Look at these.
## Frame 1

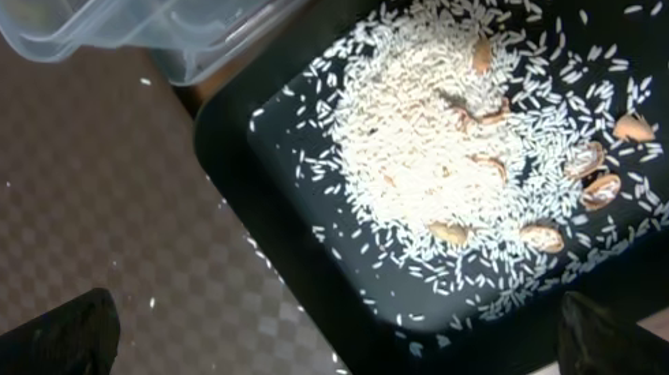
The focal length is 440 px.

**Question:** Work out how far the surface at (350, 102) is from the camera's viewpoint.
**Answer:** That's 9.1 in.

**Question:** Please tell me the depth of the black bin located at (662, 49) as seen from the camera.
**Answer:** Maybe 7.5 in.

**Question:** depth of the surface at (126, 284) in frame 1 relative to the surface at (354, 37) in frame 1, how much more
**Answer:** Close to 2.7 in.

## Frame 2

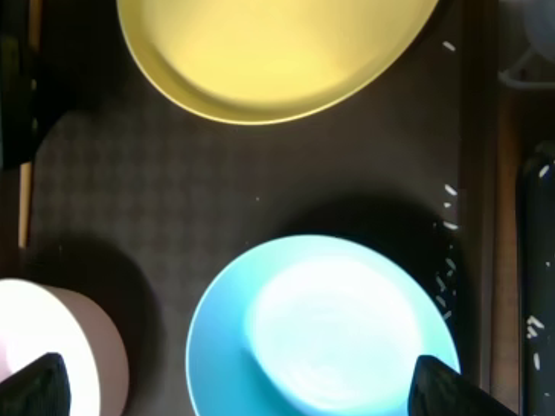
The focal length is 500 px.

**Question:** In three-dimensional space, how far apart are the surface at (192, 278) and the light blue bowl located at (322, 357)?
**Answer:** I'd say 3.3 in.

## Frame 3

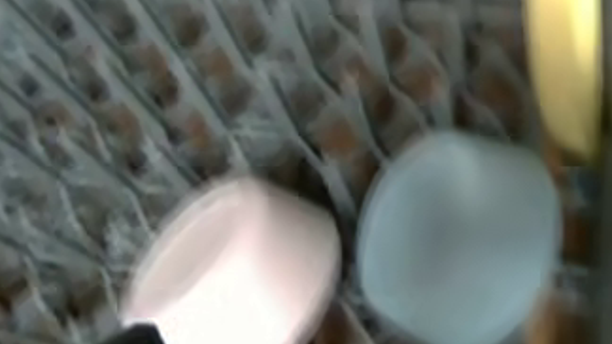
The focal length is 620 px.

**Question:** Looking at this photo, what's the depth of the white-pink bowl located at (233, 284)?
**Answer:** I'd say 11.6 in.

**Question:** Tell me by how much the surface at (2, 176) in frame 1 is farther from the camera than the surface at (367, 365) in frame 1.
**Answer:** My estimate is 3.0 in.

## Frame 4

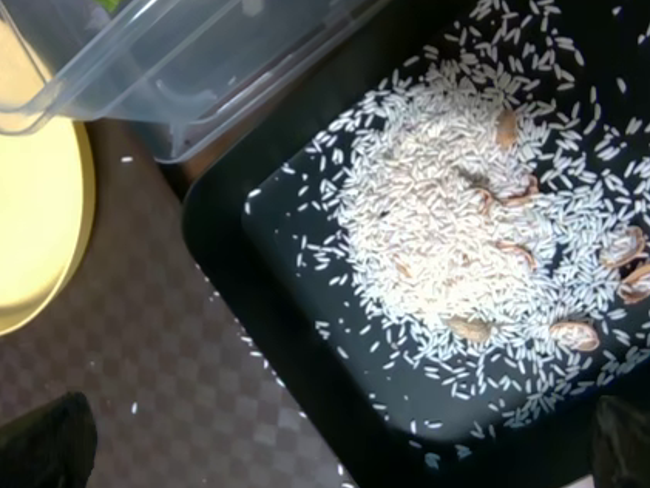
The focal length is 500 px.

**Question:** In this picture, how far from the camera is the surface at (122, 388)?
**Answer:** Maybe 11.4 in.

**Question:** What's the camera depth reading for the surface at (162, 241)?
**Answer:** About 10.6 in.

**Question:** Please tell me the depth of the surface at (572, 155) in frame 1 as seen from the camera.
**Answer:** 8.1 in from the camera.

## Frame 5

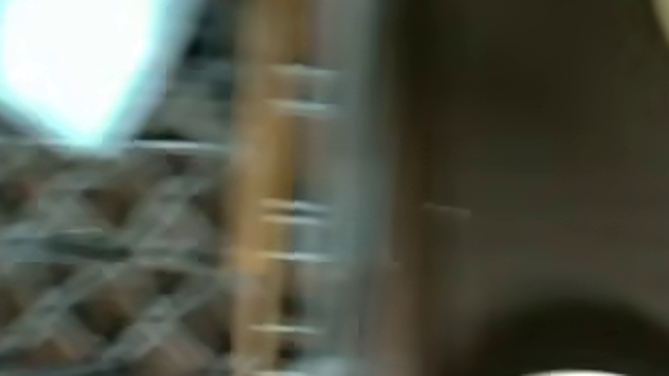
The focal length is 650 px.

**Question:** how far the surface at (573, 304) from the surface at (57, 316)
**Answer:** About 9.2 in apart.

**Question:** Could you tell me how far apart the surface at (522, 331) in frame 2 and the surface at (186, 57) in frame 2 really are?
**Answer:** Around 8.9 in.

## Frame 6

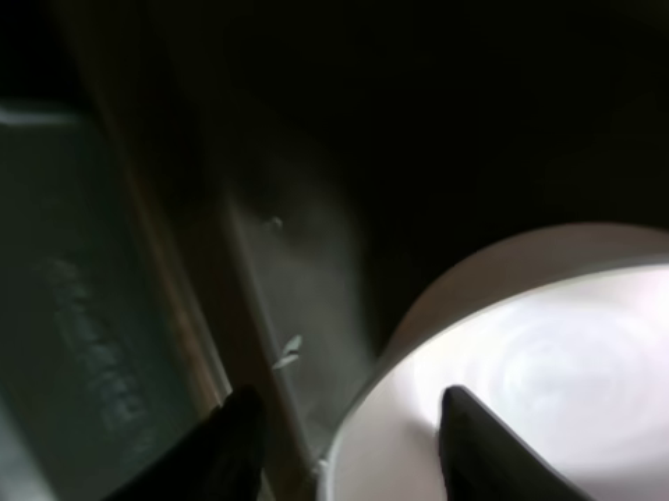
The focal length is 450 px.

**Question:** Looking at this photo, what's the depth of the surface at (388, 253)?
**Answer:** I'd say 4.7 in.

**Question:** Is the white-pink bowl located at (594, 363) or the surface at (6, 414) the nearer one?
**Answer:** The surface at (6, 414) is nearer.

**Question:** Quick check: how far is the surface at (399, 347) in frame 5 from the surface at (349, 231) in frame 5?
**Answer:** roughly 2.2 in

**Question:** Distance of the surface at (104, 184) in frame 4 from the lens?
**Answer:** 10.9 in, roughly.

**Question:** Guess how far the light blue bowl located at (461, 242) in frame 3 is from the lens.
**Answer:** 11.7 in from the camera.

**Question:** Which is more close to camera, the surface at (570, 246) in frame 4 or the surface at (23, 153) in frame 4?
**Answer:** The surface at (570, 246) in frame 4 is closer.

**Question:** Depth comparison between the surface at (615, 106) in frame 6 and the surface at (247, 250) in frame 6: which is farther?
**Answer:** Probably the surface at (247, 250) in frame 6.

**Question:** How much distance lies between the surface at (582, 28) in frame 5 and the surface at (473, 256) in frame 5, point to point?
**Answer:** Around 4.4 in.

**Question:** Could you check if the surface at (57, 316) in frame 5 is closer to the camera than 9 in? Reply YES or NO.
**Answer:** NO

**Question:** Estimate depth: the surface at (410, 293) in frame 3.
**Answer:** About 11.9 in from the camera.

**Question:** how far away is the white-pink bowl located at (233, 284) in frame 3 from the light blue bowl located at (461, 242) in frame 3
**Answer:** It's about 4.3 in.

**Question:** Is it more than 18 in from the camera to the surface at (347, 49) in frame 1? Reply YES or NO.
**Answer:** NO

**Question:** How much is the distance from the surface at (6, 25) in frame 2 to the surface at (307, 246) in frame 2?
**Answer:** Close to 10.4 in.

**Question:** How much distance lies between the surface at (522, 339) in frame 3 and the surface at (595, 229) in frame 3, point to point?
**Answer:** 3.0 in

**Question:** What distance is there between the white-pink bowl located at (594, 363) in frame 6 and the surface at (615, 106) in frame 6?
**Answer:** The distance is about 2.7 in.

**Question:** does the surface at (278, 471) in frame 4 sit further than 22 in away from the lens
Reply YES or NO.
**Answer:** NO

